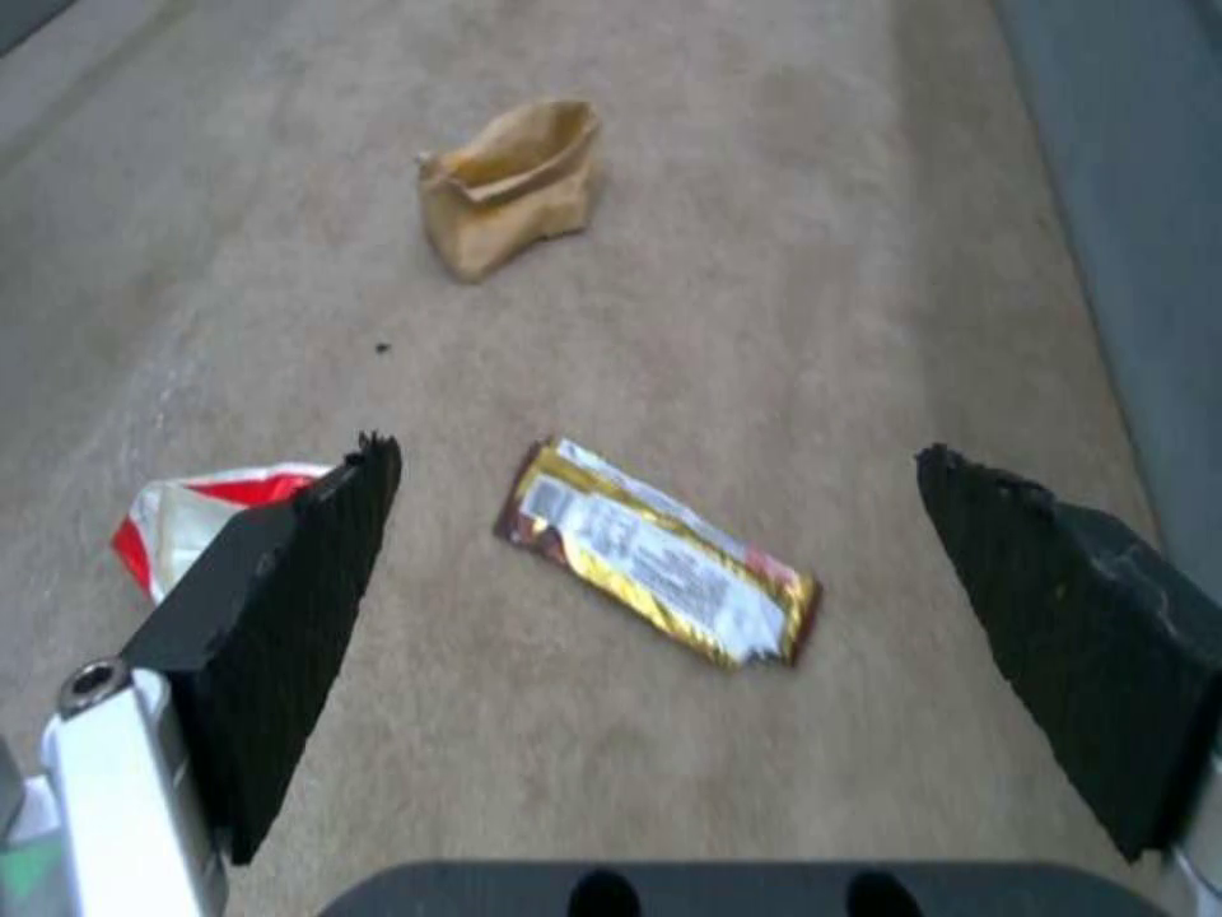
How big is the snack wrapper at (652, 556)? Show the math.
Real span ≈ 20.3 cm
Edges: (516, 480), (804, 641)
Span in pixels = √((804 − 516)² + (641 − 480)²) = 330 px
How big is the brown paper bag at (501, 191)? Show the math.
Real span ≈ 16.4 cm
Edges: (426, 229), (594, 146)
Span in pixels = √((594 − 426)² + (229 − 146)²) = 187 px
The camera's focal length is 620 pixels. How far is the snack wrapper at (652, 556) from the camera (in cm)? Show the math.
Distance = focal length × real span ÷ span in pixels = 620 × 20.3 ÷ 330 = 38.1 cm
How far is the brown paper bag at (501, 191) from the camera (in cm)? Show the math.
Distance = focal length × real span ÷ span in pixels = 620 × 16.4 ÷ 187 = 54.4 cm
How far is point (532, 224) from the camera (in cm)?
55.8
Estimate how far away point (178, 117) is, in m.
0.708
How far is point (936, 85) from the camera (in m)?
0.691
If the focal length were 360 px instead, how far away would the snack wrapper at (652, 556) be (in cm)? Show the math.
Distance = focal length × real span ÷ span in pixels = 360 × 20.3 ÷ 330 = 22.1 cm
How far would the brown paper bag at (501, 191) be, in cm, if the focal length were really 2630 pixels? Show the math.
Distance = focal length × real span ÷ span in pixels = 2630 × 16.4 ÷ 187 = 230.7 cm
